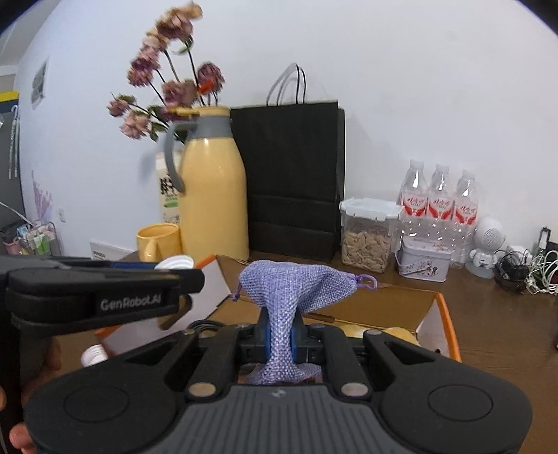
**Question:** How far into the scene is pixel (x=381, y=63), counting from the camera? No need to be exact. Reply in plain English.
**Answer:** Approximately 44 cm.

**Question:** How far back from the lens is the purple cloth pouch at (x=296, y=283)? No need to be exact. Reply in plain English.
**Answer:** About 13 cm from the camera.

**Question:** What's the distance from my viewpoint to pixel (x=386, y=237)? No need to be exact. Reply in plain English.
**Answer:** 46 cm, roughly.

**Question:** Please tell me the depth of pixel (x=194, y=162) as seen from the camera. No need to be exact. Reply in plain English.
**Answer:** About 42 cm.

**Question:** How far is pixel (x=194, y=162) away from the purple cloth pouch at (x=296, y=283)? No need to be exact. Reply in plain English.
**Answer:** 38 cm

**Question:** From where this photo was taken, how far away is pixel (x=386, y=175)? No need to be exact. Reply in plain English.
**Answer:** It's roughly 54 cm from the lens.

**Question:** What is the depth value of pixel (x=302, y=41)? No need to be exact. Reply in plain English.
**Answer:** Roughly 48 cm.

